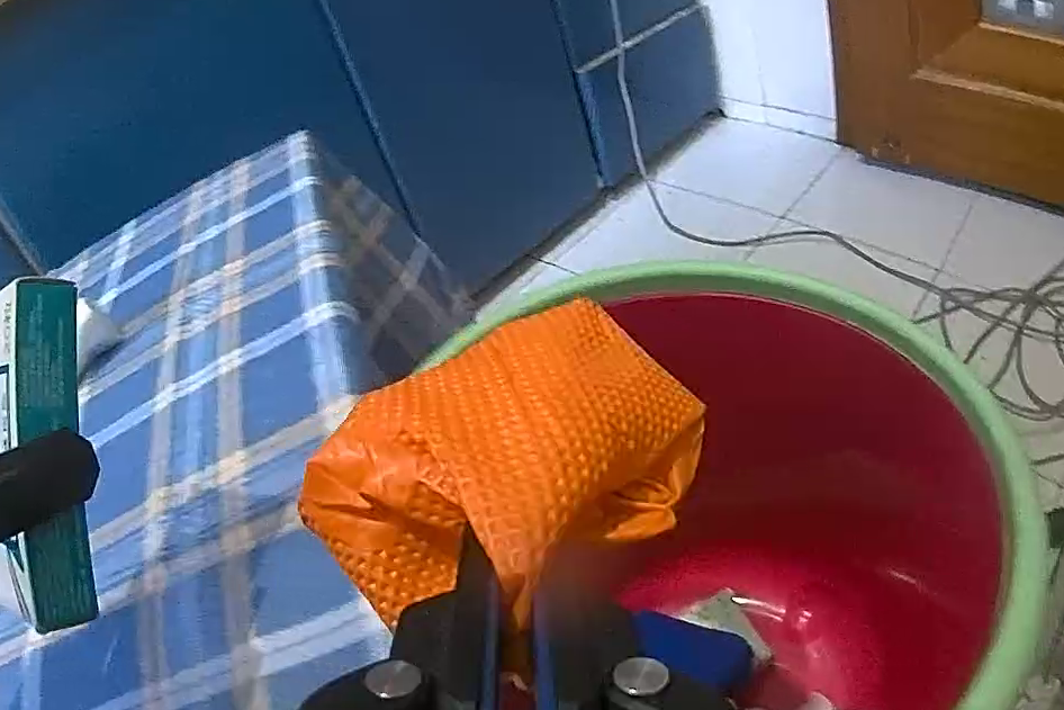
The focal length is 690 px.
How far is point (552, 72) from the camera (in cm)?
106.4
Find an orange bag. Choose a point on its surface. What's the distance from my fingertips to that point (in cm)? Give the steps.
Where the fingertips would meet: pixel (517, 555), depth ≈ 12.9 cm
Orange bag: pixel (548, 436), depth ≈ 12.2 cm
Forward = object depth − fingertip depth = 12.2 − 12.9 = -0.7 cm
Right of the fingertips ≈ 0.5 cm
Down from the fingertips ≈ -2.4 cm
Straight-line distance = √(forward² + right² + down²) = √((-0.7)² + 0.5² + (-2.4)²) = 2.5 cm
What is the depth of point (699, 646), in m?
0.363
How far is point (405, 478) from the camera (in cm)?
11.9
